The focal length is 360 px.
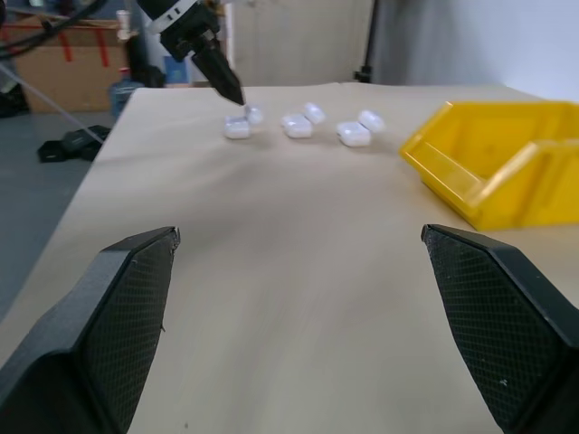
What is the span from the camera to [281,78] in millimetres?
906

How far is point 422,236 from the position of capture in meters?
0.106

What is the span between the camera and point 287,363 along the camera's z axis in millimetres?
173

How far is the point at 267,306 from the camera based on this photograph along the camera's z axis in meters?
0.204

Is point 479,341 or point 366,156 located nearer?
point 479,341

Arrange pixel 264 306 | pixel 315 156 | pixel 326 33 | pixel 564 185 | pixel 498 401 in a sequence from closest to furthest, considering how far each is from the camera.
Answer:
pixel 498 401
pixel 264 306
pixel 564 185
pixel 315 156
pixel 326 33

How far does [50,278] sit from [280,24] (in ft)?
2.639

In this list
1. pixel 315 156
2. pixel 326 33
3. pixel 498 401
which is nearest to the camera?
pixel 498 401

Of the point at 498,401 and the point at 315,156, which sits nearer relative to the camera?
the point at 498,401

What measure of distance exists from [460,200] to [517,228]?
5.8 cm

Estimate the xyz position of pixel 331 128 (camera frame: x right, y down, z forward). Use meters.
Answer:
(0.067, -0.121, 0.492)

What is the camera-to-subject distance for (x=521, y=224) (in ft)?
0.924

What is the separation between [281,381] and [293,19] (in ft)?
2.851

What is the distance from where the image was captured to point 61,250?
0.246m

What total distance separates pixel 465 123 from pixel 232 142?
255 millimetres

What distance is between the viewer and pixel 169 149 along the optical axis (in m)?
0.402

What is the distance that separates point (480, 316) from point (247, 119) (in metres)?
0.407

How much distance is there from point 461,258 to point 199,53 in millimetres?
368

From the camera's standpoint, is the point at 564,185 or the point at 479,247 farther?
the point at 564,185

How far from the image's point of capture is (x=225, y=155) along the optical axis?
0.397 meters

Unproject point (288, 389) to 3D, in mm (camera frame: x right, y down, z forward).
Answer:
(2, 79, 161)

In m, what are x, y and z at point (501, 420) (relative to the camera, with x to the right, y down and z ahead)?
(0.042, 0.040, 0.068)

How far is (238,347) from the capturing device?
17.9 cm
